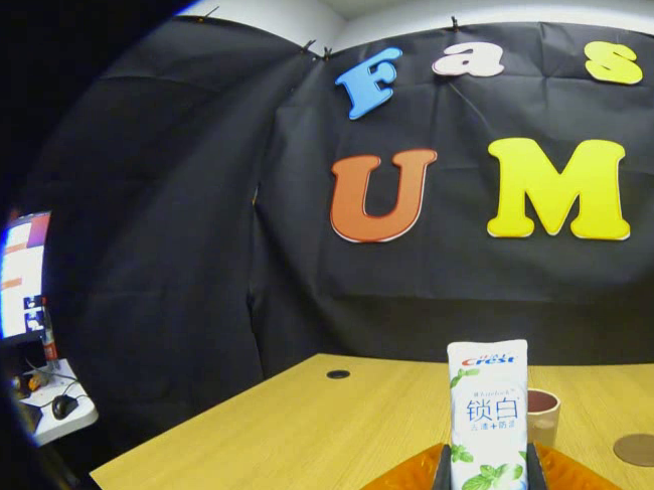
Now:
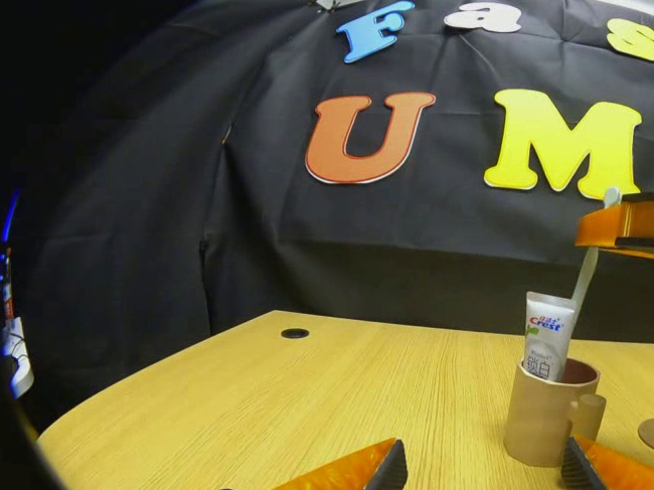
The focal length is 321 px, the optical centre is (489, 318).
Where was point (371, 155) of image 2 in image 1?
[388, 214]
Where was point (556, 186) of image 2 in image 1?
[551, 230]
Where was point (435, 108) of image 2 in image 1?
[437, 164]
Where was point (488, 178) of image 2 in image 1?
[491, 229]
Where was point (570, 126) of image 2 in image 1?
[559, 169]
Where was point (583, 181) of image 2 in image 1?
[575, 223]
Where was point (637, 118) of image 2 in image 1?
[621, 151]
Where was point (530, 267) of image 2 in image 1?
[534, 306]
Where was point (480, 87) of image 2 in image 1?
[474, 138]
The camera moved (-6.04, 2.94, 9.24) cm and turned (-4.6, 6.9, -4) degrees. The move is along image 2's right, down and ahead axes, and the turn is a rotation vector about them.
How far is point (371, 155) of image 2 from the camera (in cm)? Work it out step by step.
Match in image 1: (388, 214)
Lens distortion: too large to triangulate
Estimated depth ≈ 56.2 cm
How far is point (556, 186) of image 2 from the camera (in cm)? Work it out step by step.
Match in image 1: (551, 230)
Lens distortion: too large to triangulate
Estimated depth ≈ 58.6 cm
